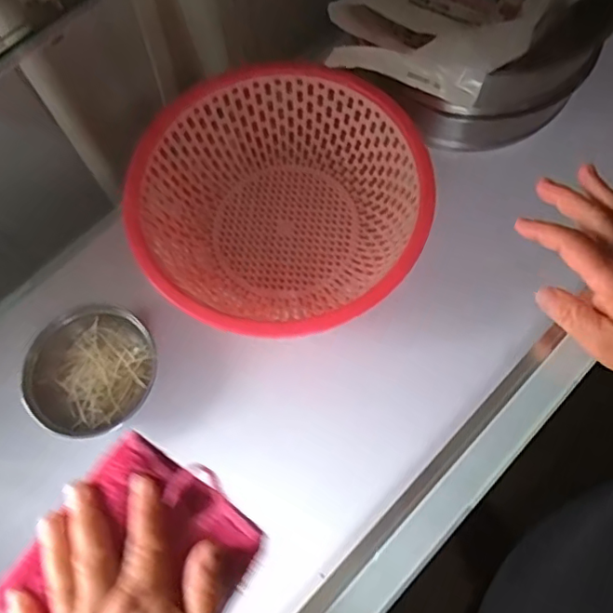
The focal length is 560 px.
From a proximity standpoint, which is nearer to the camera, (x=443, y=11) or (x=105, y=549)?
(x=105, y=549)

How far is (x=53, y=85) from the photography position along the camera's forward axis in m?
0.617

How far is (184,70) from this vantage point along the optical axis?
0.877 meters

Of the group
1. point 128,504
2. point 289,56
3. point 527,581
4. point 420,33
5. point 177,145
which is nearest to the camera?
point 527,581

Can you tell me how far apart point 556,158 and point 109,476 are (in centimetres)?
75.5

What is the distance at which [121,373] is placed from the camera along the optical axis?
667 mm

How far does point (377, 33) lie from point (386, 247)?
0.243 m

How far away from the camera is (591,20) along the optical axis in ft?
2.535

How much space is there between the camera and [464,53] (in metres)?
0.592

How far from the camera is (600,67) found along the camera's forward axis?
0.801m

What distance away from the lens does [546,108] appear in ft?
2.370

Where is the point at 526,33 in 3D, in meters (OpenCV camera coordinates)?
(0.234, -0.291, 0.597)

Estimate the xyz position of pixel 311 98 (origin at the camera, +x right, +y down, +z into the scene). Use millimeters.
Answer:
(6, -262, 706)

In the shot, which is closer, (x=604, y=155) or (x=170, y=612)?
(x=170, y=612)

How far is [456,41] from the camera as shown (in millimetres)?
593

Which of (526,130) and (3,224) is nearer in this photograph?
(526,130)

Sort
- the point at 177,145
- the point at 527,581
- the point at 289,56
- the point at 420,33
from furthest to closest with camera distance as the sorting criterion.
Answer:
the point at 289,56 > the point at 177,145 > the point at 420,33 > the point at 527,581

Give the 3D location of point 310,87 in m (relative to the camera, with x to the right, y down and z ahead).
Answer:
(0.005, -0.270, 0.694)

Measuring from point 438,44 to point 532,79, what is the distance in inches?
5.43

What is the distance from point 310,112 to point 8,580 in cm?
59.6

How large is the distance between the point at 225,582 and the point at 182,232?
48.0 cm

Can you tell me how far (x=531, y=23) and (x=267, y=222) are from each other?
375 mm

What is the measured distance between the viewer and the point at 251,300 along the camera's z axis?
70.3 cm
